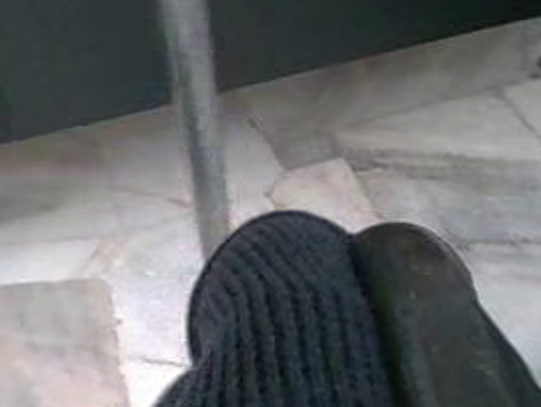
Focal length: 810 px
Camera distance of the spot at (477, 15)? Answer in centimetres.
About 105.1 cm.
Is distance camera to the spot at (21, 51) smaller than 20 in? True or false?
False.
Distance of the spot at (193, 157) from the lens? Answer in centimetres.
About 45.3 cm.
